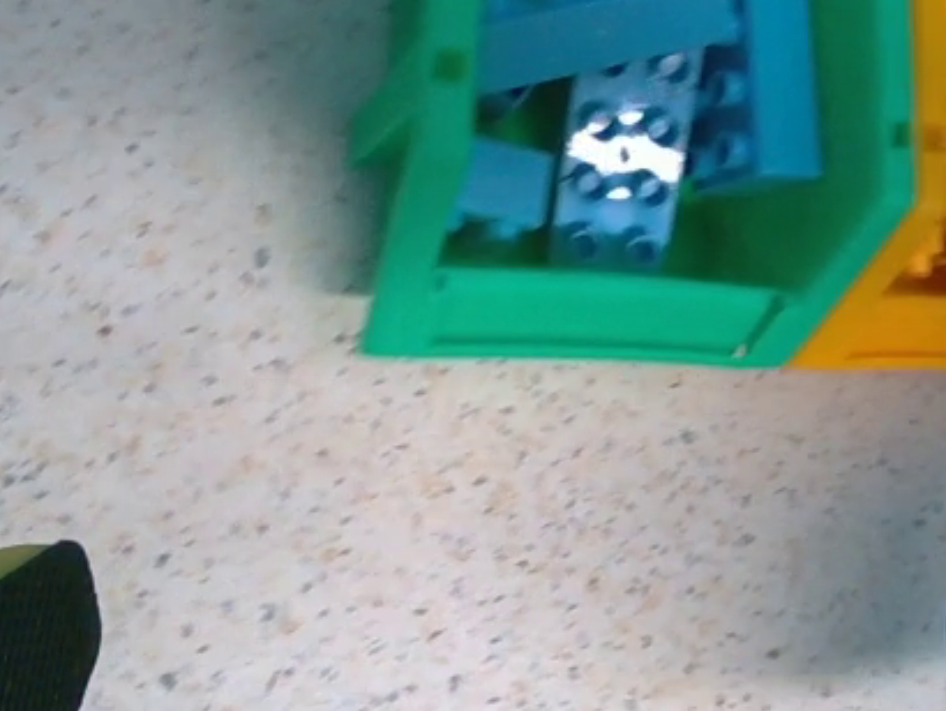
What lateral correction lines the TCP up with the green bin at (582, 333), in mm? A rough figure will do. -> right: 14
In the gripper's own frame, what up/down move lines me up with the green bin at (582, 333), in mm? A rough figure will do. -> down: 45
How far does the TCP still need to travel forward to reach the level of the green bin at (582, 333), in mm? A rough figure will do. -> 127
